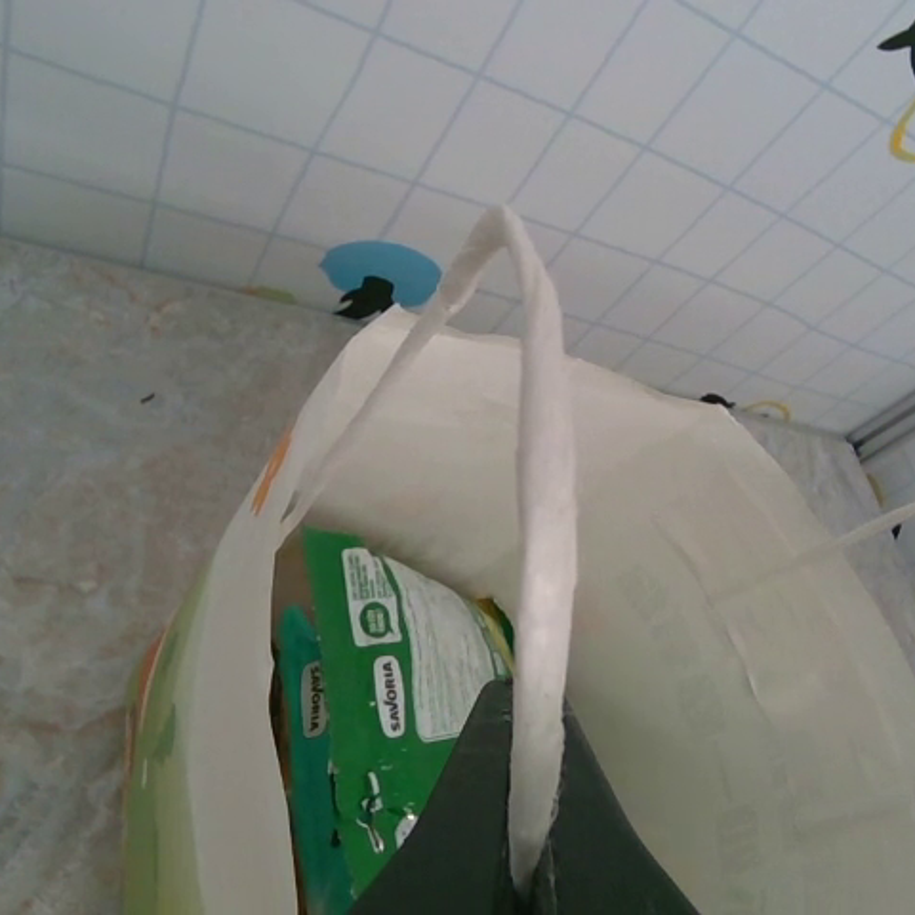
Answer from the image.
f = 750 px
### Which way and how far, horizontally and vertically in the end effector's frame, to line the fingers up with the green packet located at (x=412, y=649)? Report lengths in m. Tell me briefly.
Shift 0.031 m to the left and 0.078 m down.

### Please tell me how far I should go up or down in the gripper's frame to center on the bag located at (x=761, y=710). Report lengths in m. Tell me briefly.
You'd move 0.116 m down.

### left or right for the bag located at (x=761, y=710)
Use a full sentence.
To center on the bag located at (x=761, y=710), the arm must translate right.

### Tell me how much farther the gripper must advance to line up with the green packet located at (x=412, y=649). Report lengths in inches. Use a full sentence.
For the fingertips to be even with the green packet located at (x=412, y=649), the arm must advance 4.0 in.

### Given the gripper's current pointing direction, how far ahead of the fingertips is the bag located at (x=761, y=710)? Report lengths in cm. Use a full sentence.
Moving straight along its axis, the tool tip reaches the level of the bag located at (x=761, y=710) after 11.4 cm.

